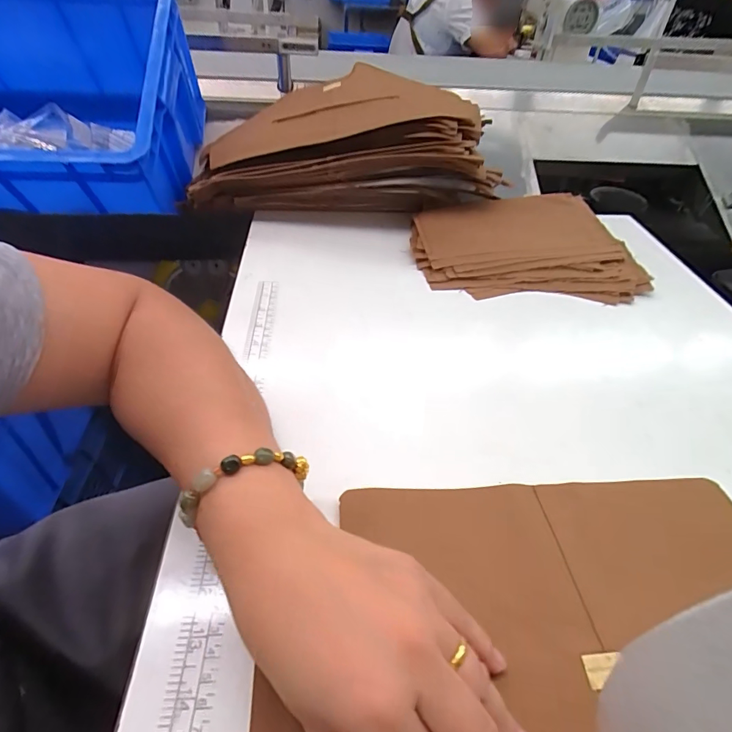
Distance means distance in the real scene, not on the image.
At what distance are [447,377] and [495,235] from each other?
176 mm

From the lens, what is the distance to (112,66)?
679 mm

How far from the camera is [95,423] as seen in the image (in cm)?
76.8

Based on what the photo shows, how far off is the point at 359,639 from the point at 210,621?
4.18 inches

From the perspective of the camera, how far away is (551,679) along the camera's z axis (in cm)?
21.5

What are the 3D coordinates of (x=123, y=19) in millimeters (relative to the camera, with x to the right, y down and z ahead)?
(-361, -515, 625)

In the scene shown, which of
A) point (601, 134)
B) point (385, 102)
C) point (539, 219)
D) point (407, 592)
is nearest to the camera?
point (407, 592)

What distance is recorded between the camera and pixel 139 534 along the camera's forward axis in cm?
36.2

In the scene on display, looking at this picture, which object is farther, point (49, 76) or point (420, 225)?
point (49, 76)

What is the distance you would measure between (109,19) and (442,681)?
0.89 meters

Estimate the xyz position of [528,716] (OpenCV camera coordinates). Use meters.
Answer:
(0.078, 0.169, 0.203)

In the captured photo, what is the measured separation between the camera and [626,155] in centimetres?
81.8

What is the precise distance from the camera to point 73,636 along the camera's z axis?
30.8cm

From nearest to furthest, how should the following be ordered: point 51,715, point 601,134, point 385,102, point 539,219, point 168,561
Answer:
point 168,561 → point 51,715 → point 539,219 → point 385,102 → point 601,134

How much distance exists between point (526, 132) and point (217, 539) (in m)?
0.91

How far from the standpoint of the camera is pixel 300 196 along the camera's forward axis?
1.779 ft

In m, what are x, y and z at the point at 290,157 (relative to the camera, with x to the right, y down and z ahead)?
(-0.097, -0.268, 0.540)

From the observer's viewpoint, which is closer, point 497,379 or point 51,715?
point 51,715

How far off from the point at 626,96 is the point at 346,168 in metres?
0.73

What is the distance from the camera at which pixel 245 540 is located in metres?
0.20

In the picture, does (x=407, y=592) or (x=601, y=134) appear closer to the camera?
(x=407, y=592)

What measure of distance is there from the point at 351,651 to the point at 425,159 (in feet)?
1.60

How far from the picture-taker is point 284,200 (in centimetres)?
54.8
